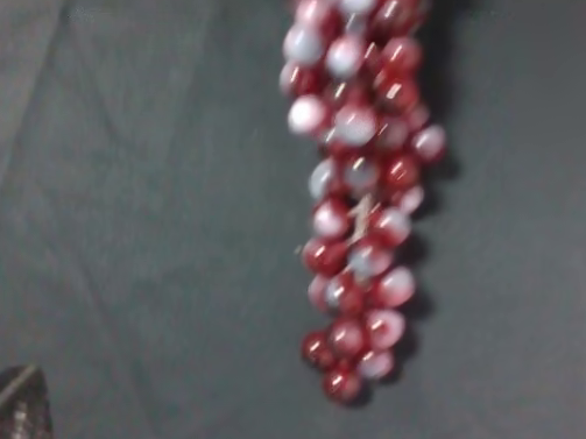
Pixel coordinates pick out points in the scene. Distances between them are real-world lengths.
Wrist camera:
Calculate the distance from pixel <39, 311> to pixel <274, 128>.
Around 6.1in
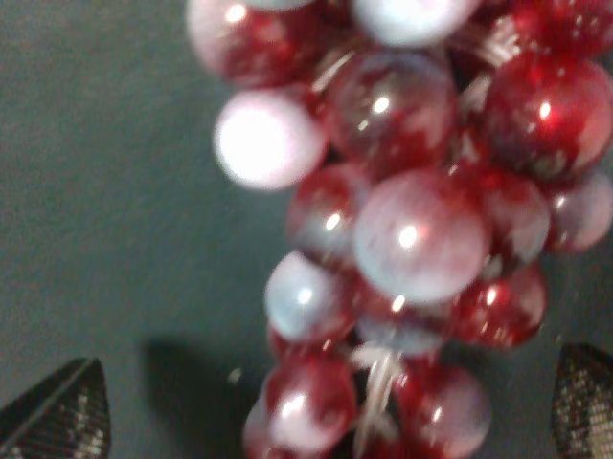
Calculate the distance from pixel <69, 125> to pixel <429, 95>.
Around 3.3in
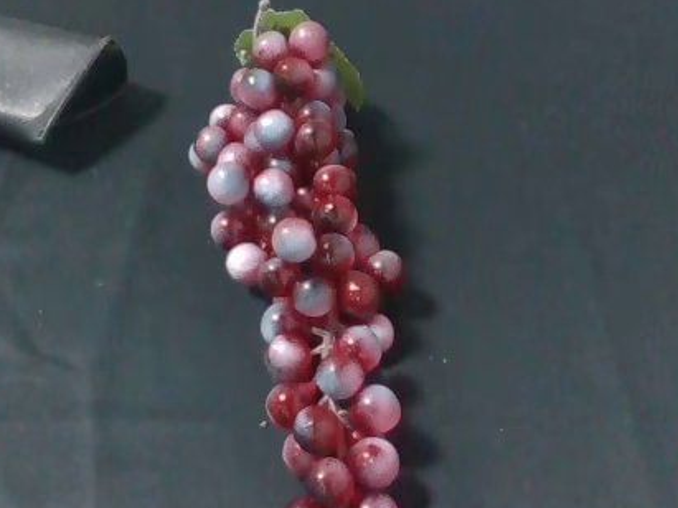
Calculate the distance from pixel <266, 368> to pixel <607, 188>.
Around 7.8in
